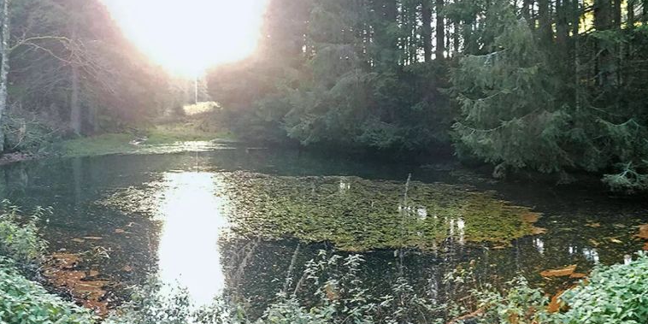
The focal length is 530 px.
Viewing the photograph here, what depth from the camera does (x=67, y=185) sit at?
13491 millimetres

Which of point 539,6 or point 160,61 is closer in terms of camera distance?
point 539,6

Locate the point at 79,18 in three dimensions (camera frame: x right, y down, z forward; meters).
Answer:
(-10.44, -6.15, 23.23)

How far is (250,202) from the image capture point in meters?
11.3

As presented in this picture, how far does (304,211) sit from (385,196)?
2.42 meters

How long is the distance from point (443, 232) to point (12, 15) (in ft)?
63.1

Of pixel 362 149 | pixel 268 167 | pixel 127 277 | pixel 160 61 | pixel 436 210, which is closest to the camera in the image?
pixel 127 277

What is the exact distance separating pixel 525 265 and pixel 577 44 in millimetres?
7737

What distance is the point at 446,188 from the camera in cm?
1290

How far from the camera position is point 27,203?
36.3 ft

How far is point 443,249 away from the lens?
760 centimetres

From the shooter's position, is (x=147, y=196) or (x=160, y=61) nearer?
(x=147, y=196)

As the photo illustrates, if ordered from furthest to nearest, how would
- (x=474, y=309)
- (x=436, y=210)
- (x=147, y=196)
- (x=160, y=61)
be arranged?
(x=160, y=61) > (x=147, y=196) > (x=436, y=210) > (x=474, y=309)

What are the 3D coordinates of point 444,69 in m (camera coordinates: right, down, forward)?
(4.25, -3.24, 18.56)

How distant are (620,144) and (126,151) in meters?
18.8

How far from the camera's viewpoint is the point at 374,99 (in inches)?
815

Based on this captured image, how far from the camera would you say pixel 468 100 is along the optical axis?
12.7 metres

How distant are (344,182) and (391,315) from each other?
28.8ft

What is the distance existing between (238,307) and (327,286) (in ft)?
2.77

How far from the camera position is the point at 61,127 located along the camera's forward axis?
23.9 metres

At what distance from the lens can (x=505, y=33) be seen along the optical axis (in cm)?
1183

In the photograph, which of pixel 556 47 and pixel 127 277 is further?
pixel 556 47

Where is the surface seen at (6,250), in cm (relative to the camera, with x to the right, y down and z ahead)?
(-369, 104, 630)
